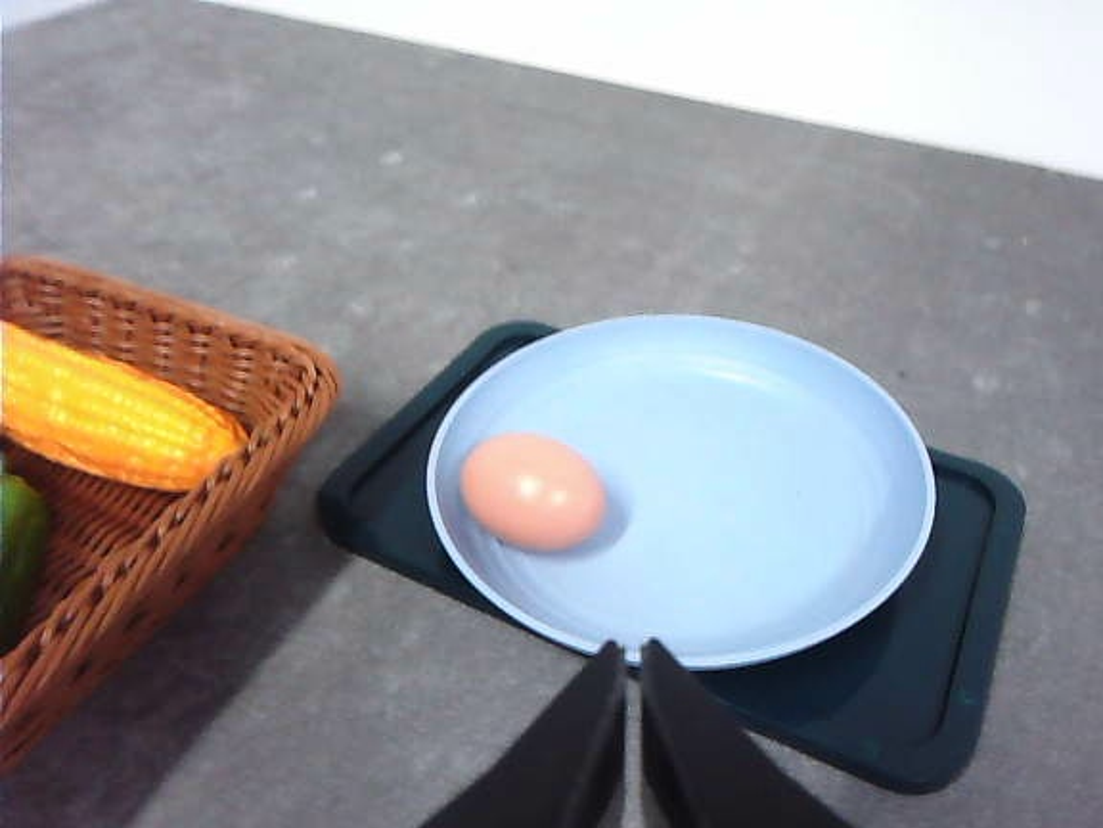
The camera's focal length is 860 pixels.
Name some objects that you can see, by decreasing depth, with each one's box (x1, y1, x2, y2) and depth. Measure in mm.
- light blue plate: [427, 314, 934, 669], 362 mm
- yellow corn cob: [0, 320, 247, 491], 324 mm
- pink egg: [460, 433, 607, 552], 313 mm
- black tray: [318, 322, 1024, 794], 303 mm
- green cucumber: [0, 473, 50, 654], 300 mm
- brown wicker basket: [0, 257, 339, 772], 263 mm

